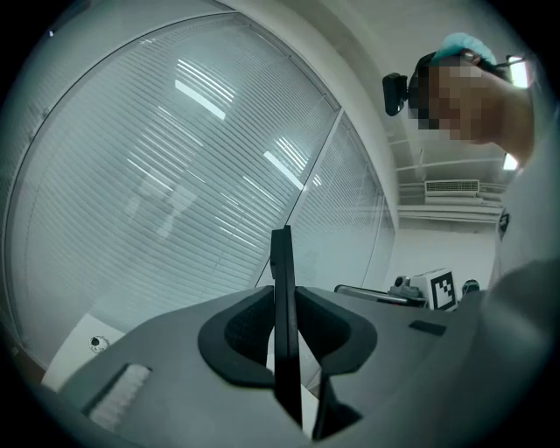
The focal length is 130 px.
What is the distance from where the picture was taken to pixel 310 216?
0.61m

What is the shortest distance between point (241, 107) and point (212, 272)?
0.60 meters

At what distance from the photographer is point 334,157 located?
71.7cm

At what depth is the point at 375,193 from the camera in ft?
3.66

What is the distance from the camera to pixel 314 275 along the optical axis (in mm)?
653

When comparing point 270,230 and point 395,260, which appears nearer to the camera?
point 270,230

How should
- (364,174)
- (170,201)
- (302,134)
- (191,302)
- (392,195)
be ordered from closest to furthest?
(170,201) < (191,302) < (302,134) < (364,174) < (392,195)

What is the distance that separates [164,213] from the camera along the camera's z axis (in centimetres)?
29.8

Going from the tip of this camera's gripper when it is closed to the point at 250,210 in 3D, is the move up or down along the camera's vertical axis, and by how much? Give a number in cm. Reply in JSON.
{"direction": "up", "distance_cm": 9.8}

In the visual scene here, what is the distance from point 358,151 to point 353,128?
19.3 cm

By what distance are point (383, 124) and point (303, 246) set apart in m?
2.19

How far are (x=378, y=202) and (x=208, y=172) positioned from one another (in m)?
1.45

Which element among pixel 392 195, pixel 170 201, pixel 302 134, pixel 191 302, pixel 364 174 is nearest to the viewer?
pixel 170 201

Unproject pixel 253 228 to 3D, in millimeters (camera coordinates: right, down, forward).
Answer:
(-99, 20, 468)

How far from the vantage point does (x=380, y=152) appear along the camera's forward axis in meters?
1.17

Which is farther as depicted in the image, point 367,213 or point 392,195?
point 392,195

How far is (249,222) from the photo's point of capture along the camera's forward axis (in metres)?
0.46

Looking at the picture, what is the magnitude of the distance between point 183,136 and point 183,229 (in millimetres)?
282

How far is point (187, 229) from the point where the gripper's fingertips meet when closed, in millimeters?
366

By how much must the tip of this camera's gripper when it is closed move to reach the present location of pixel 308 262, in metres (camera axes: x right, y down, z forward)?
(0.126, 0.136, 0.511)

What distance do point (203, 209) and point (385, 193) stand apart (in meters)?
1.72

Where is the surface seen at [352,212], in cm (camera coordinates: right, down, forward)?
(49.0, -7.6, 84.3)

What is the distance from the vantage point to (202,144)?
0.34 meters

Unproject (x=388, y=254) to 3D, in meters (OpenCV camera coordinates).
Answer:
(1.565, 0.451, 1.578)

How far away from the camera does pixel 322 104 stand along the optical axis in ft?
2.15

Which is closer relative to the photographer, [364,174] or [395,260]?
[364,174]

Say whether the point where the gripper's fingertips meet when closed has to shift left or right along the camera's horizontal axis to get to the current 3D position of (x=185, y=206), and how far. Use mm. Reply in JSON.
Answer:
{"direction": "left", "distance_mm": 283}
